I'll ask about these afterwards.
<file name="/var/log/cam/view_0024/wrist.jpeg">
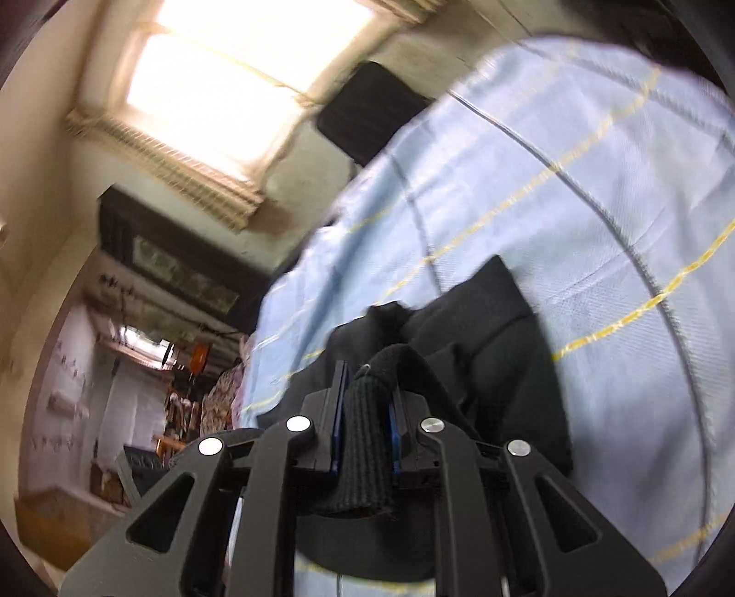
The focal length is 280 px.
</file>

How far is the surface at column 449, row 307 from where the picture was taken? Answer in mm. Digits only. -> 200
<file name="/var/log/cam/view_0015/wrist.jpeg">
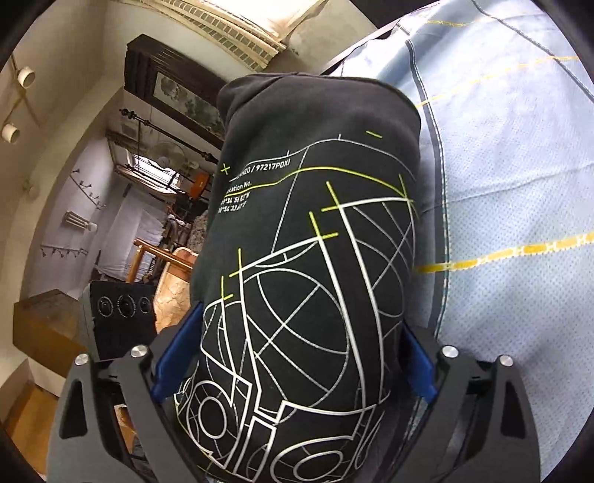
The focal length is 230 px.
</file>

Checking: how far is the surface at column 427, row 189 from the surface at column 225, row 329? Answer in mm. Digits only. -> 125
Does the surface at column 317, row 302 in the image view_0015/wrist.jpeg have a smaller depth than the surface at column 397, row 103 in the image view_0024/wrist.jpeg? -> Yes.
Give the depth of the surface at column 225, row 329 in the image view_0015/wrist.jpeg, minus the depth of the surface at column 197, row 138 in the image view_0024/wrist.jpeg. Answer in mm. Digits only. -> -1031
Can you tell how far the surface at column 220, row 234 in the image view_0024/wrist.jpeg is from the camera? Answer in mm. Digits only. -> 1614
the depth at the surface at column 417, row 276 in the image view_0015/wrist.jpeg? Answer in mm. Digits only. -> 99
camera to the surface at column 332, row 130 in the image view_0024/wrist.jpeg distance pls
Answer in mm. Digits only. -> 1088
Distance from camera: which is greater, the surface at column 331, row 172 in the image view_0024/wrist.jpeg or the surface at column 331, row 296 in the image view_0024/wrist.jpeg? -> surface at column 331, row 172 in the image view_0024/wrist.jpeg
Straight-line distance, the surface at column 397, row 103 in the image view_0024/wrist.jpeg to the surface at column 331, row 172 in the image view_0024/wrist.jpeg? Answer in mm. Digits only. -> 493
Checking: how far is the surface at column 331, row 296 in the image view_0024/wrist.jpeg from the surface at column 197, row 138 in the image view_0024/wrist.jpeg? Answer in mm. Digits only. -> 1365
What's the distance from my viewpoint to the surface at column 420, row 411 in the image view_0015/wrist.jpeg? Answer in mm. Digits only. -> 65
